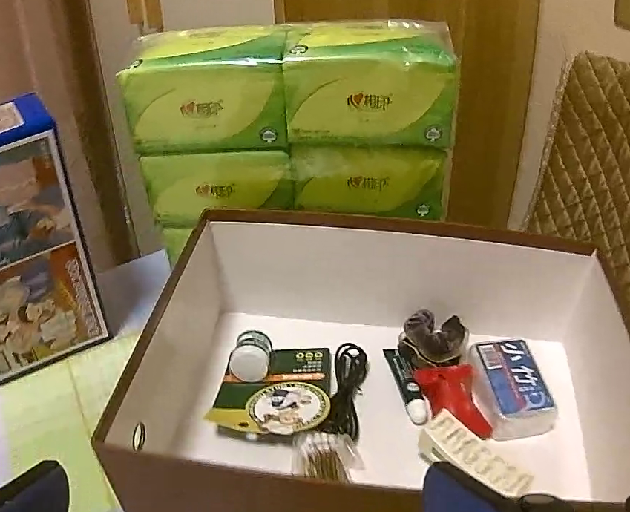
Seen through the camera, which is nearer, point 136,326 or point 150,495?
point 150,495

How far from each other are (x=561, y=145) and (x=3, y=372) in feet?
2.77

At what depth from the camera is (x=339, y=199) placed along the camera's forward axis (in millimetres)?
494

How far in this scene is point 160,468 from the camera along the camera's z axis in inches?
10.80

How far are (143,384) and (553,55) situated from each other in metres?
0.86

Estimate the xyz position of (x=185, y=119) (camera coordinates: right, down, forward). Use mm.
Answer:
(-105, -115, 443)

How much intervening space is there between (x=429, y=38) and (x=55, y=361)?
1.453 feet

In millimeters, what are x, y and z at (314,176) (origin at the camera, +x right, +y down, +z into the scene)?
(0, -70, 481)

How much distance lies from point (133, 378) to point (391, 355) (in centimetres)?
24.0

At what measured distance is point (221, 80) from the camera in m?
0.42

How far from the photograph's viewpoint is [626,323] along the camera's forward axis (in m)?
0.37

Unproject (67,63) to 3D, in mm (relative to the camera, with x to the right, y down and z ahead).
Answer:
(-581, -489, 1198)

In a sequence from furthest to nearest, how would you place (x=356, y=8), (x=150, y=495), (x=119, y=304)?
(x=356, y=8) > (x=119, y=304) > (x=150, y=495)

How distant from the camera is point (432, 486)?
0.418ft

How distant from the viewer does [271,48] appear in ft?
1.37

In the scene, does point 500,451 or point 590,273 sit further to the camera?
point 590,273

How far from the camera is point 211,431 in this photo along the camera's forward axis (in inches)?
16.69

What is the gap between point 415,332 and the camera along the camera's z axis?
46.7 cm

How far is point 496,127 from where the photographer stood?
91.3 centimetres

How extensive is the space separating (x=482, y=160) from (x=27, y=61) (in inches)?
40.10

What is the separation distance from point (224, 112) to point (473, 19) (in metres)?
0.51

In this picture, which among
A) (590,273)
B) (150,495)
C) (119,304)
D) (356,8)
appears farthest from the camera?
(356,8)

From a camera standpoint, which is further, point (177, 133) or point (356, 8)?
point (356, 8)
